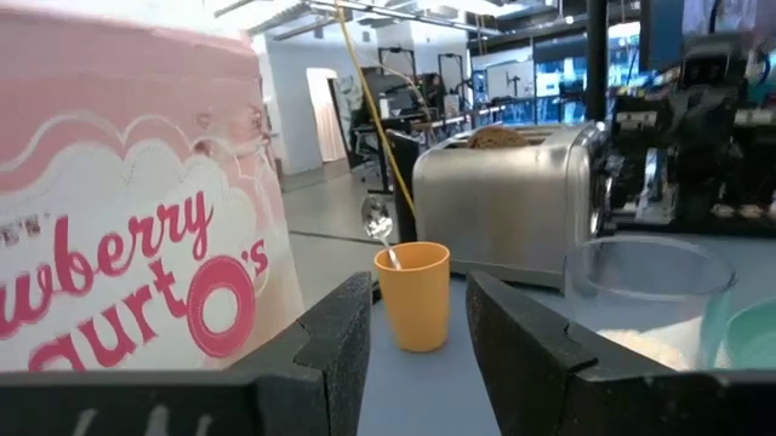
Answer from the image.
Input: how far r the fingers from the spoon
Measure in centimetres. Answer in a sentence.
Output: Distance from the claw tips to the spoon is estimated at 34.5 centimetres.
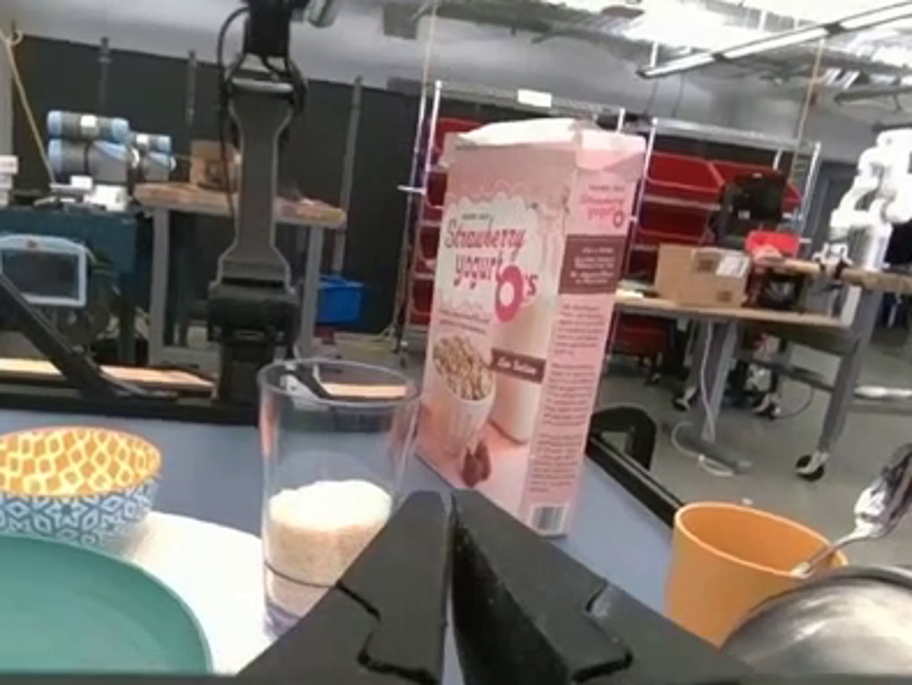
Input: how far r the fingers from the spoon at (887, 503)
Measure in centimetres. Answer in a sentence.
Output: Distance from the claw tips to the spoon at (887, 503) is estimated at 33.8 centimetres.
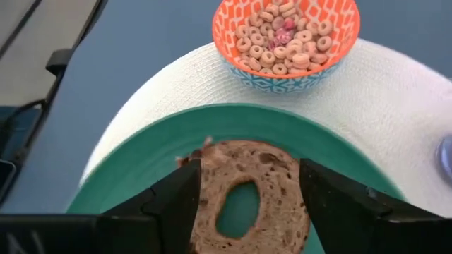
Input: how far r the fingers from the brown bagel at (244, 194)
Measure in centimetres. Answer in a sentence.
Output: Distance from the claw tips to the brown bagel at (244, 194) is estimated at 7.4 centimetres.
